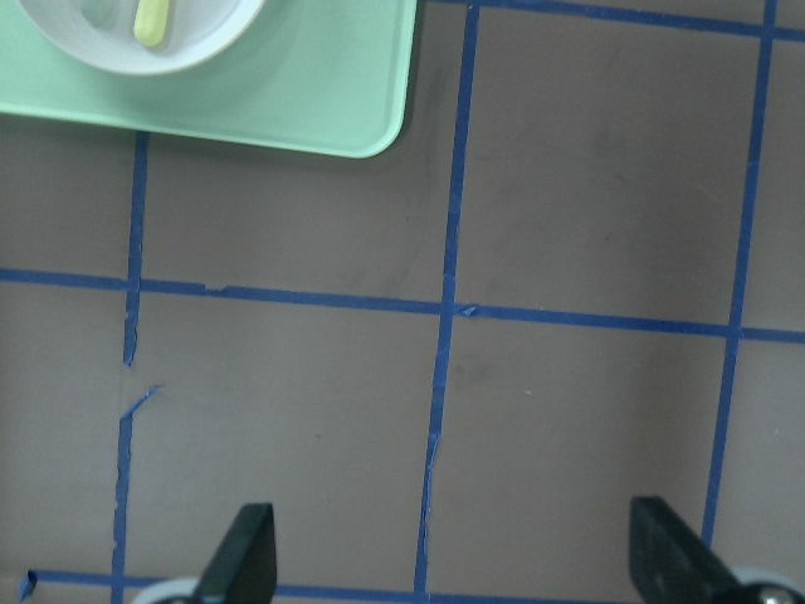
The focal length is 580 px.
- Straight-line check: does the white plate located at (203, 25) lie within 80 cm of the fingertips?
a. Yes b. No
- a
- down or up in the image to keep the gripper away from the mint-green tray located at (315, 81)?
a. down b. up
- a
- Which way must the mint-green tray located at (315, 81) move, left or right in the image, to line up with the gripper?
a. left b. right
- b
